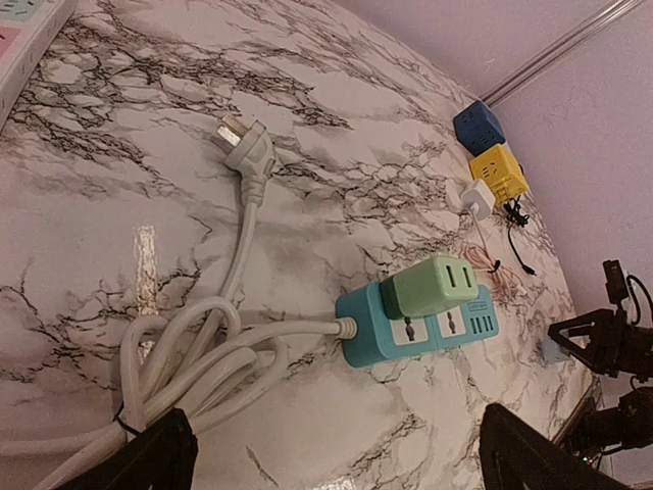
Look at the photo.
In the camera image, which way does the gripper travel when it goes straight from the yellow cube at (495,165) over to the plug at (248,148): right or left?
Left.
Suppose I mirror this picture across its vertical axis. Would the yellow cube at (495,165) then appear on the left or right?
Left.
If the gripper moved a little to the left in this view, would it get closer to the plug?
Yes.
